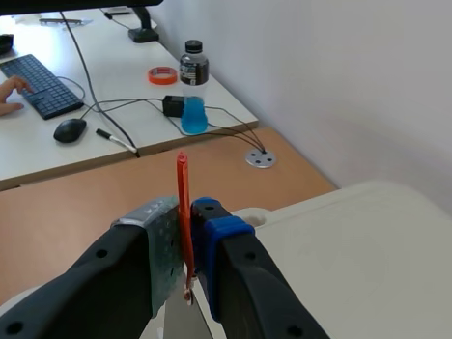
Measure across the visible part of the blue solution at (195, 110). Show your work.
Physical span ≈ 8.9 cm
Edges: (195, 98), (195, 133)
Span in pixels = 133 - 98 = 35 px
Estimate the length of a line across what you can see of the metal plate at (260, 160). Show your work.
Physical span ≈ 7.2 cm
Edges: (245, 156), (275, 161)
Span in pixels = √((275 - 245)² + (161 - 156)²) = 30 px
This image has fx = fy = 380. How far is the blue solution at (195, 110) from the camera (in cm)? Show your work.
Depth = focal length × physical span / span in pixels = 380 × 8.9 / 35 = 96.6 cm
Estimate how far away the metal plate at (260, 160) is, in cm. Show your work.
Depth = focal length × physical span / span in pixels = 380 × 7.2 / 30 = 91.2 cm
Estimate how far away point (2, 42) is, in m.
1.244
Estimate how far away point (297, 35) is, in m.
0.824
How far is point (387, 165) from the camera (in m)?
0.710
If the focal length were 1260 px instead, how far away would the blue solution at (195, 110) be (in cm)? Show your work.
Depth = focal length × physical span / span in pixels = 1260 × 8.9 / 35 = 320.4 cm
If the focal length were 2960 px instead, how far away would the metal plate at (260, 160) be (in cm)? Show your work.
Depth = focal length × physical span / span in pixels = 2960 × 7.2 / 30 = 710.4 cm
